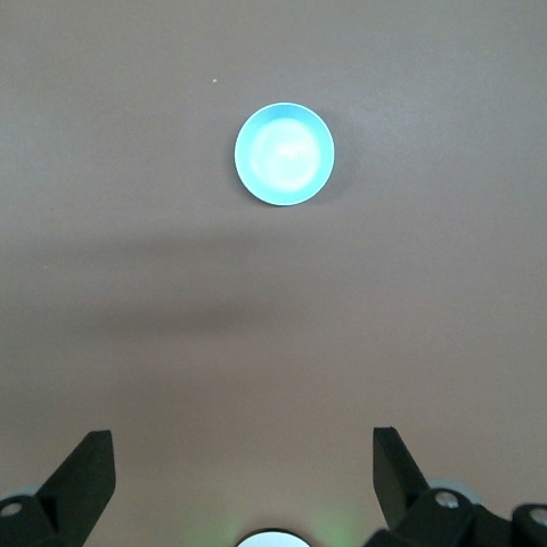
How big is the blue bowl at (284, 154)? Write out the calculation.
Physical span ≈ 12.2 cm
Opposite edges: (284, 103), (284, 205)
Span in the image = 205 − 103 = 102 px
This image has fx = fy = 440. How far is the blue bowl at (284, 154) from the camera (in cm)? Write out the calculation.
Distance = focal length × physical span / span in the image = 440 × 12.2 / 102 = 52.6 cm
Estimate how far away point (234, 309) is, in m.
0.615
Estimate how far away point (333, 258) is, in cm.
59.4
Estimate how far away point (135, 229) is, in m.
0.595
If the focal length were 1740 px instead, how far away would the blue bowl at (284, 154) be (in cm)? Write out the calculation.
Distance = focal length × physical span / span in the image = 1740 × 12.2 / 102 = 208.1 cm
